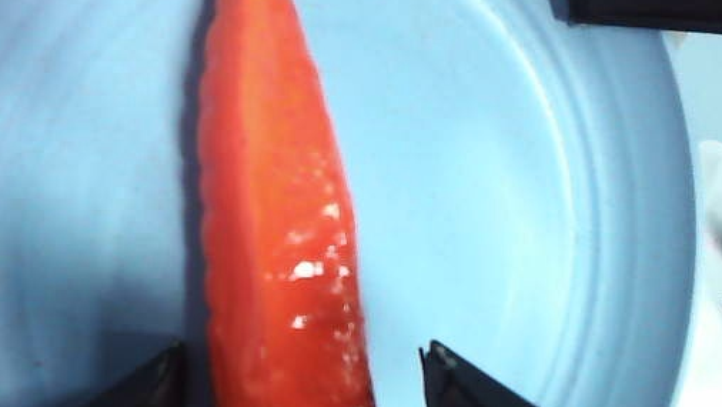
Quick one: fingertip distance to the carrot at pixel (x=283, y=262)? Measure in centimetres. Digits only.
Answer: 2.6
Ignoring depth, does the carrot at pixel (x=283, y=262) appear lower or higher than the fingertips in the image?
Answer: higher
